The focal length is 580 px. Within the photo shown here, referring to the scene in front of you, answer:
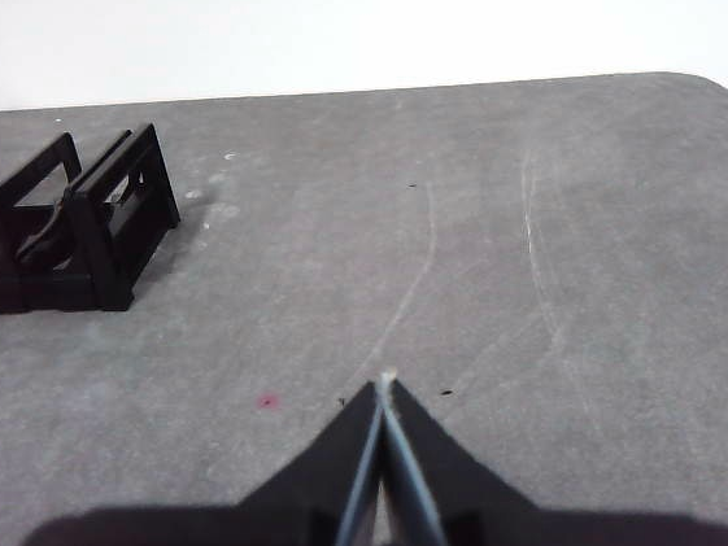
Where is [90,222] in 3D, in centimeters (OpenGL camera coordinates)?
(-15.1, 2.8, -33.0)

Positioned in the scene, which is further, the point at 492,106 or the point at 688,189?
the point at 492,106

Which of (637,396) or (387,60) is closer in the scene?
(637,396)

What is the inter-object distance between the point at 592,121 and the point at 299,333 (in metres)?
0.408

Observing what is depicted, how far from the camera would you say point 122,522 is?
5.6cm

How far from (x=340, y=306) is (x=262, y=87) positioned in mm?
450

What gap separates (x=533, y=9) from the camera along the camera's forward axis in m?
0.661

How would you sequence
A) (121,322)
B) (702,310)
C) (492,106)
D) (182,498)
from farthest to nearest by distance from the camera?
1. (492,106)
2. (121,322)
3. (702,310)
4. (182,498)

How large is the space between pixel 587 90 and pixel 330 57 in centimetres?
29.8

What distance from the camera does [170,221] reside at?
44.5 cm

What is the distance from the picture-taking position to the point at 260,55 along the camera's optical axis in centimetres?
69.3

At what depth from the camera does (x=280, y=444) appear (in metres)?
0.265

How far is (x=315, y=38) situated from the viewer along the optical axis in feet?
2.237

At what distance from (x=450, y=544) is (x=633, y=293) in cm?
31.1

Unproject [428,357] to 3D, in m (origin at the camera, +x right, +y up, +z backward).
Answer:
(0.034, -0.045, -0.307)

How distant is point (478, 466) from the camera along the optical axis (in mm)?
90

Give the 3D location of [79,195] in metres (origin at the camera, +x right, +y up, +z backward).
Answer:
(-0.153, 0.042, -0.323)

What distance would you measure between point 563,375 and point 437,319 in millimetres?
77

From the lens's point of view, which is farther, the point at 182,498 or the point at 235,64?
the point at 235,64

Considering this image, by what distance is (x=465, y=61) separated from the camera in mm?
692

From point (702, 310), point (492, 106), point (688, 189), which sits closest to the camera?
point (702, 310)

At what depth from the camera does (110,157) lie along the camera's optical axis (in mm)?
368

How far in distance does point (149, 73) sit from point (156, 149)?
1.092ft
